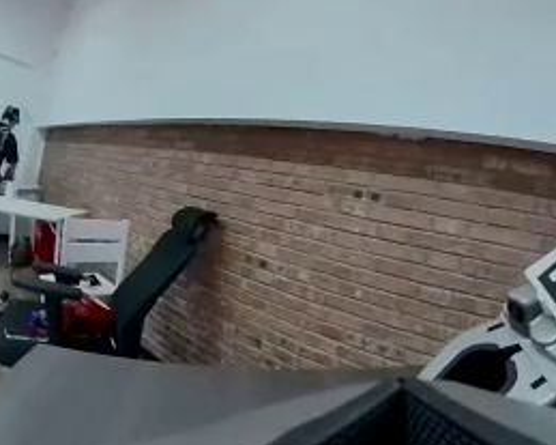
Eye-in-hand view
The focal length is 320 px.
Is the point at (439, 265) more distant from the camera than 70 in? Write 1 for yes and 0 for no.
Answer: 0
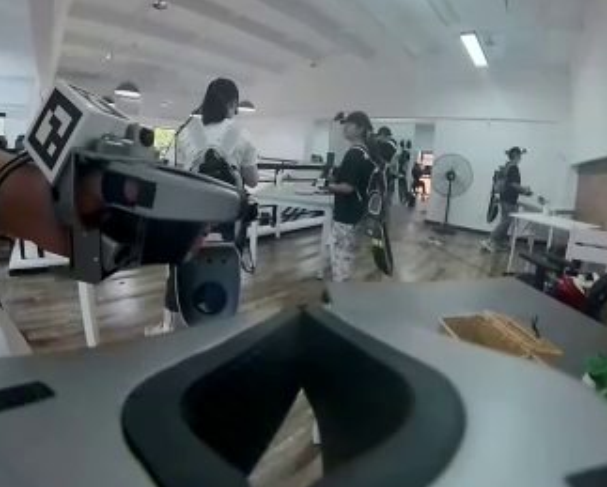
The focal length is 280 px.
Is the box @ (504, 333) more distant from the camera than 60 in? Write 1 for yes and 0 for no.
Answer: 0
